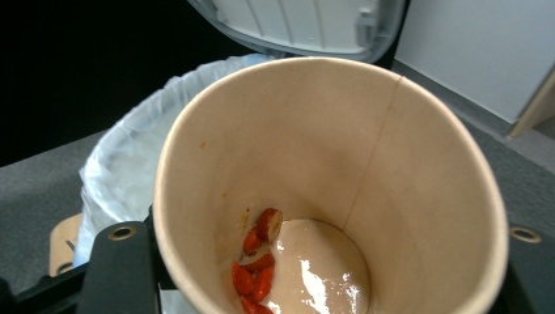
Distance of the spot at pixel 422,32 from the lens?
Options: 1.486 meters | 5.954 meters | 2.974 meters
1.486 meters
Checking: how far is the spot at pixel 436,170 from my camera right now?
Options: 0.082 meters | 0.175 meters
0.082 meters
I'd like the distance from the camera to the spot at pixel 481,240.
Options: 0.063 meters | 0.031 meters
0.063 meters
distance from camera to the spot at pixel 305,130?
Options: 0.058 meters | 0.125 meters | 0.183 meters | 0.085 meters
0.125 meters
